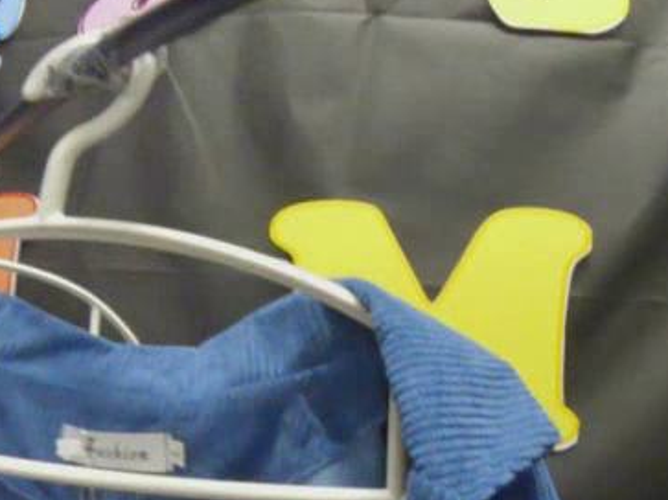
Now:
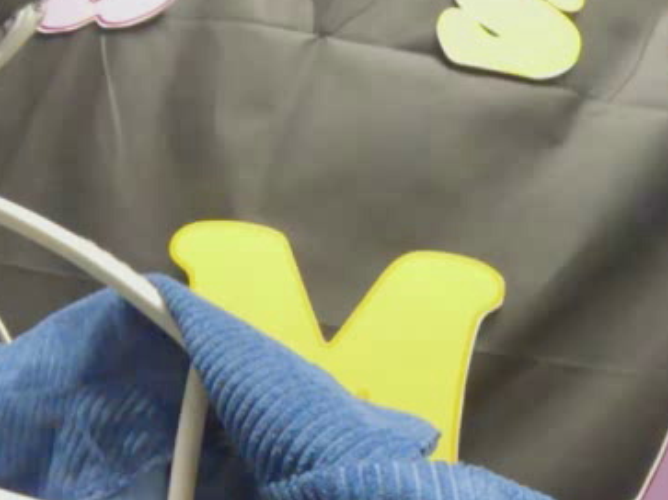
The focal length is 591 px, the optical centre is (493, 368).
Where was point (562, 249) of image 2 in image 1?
[639, 193]
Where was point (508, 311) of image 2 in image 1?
[597, 256]
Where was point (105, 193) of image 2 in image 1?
[195, 188]
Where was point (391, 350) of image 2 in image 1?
[492, 302]
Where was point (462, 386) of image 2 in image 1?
[562, 331]
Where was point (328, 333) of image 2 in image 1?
[431, 293]
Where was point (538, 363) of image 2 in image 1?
[629, 302]
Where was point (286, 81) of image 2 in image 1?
[351, 62]
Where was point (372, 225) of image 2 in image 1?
[457, 188]
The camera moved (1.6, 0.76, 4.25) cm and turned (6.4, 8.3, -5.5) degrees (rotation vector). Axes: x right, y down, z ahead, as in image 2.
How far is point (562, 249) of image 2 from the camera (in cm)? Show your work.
In image 1: (639, 193)
Lens distortion: too large to triangulate
Estimated depth: about 62.9 cm
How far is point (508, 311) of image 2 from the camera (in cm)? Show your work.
In image 1: (597, 256)
Lens distortion: too large to triangulate
Estimated depth: about 61.2 cm
